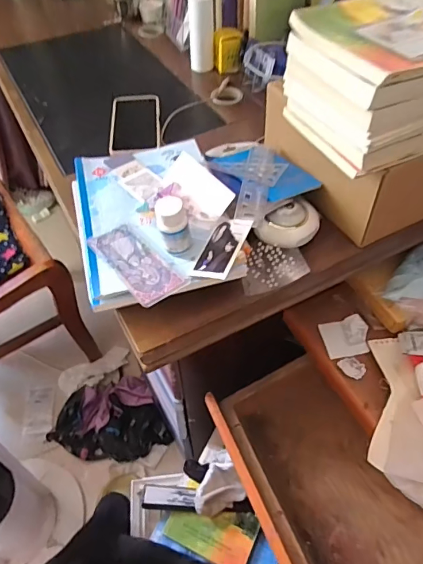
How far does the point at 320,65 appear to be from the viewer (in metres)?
0.453

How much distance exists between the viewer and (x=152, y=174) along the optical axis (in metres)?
0.619

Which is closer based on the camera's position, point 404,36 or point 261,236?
point 404,36

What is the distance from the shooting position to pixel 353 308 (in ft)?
2.326

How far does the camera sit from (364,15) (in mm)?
469

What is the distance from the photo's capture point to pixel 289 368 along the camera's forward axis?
736 mm

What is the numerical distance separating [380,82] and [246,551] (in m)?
0.726

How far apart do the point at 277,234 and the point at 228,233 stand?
74 millimetres

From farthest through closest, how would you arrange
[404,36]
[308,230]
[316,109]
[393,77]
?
[308,230] → [316,109] → [404,36] → [393,77]

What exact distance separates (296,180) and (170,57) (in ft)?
1.812

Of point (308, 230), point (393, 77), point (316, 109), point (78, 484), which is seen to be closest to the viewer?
point (393, 77)

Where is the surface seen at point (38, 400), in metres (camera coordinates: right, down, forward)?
(-0.505, 0.345, 1.320)

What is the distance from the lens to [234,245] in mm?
512

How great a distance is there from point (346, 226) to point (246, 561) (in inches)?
22.58

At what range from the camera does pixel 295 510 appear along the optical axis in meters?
0.706

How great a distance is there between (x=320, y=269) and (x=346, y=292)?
18.6 centimetres

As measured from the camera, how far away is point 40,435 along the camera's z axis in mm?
1233

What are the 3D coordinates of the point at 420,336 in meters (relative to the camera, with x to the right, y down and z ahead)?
(0.302, 0.079, 0.643)

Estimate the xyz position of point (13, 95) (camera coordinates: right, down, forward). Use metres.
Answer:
(-0.384, -0.363, 0.870)

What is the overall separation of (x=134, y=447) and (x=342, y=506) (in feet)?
2.015

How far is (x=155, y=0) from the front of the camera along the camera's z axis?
107.7 cm

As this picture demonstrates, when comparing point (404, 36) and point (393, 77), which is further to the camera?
point (404, 36)
